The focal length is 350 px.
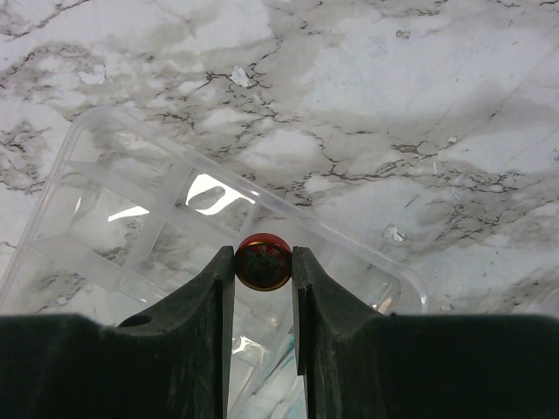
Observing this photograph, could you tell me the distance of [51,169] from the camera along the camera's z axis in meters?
0.20

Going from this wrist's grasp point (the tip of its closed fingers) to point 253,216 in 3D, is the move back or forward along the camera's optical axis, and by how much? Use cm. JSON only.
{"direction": "forward", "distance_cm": 4.8}

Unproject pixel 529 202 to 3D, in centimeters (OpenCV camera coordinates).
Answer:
(13.6, -0.4, 18.6)

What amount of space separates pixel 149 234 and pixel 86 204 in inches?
1.65

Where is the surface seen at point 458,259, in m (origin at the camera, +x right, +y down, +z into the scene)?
(0.099, 0.027, 0.191)

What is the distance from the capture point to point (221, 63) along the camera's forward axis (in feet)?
0.62

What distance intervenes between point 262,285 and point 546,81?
18.2cm

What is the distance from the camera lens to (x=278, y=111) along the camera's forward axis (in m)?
0.19

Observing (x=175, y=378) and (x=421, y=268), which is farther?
(x=421, y=268)

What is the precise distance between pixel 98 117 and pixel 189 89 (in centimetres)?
5.6

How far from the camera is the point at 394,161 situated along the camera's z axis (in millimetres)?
188

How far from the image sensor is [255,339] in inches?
8.00

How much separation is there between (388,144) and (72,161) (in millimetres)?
183

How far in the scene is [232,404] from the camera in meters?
0.21

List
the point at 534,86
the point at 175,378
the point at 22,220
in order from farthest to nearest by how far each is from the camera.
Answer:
the point at 22,220, the point at 534,86, the point at 175,378

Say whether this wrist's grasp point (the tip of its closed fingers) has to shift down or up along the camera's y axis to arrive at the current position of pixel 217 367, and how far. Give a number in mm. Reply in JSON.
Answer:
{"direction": "down", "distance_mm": 22}

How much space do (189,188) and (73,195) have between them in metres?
0.07

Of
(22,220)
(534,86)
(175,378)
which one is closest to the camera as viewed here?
(175,378)

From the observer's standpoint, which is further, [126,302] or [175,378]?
[126,302]

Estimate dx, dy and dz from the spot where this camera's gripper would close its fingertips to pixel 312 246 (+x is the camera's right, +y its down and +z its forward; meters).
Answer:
(0.024, 0.002, 0.047)

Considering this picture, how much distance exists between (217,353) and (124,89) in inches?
6.59

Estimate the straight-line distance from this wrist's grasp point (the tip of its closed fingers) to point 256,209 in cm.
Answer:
5.1

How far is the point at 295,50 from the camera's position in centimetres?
18.7

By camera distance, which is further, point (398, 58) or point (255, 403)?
point (255, 403)

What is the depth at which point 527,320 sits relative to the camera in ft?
0.11

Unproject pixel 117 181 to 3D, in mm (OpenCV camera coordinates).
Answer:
(-96, -18, 200)

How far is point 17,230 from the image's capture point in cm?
20.8
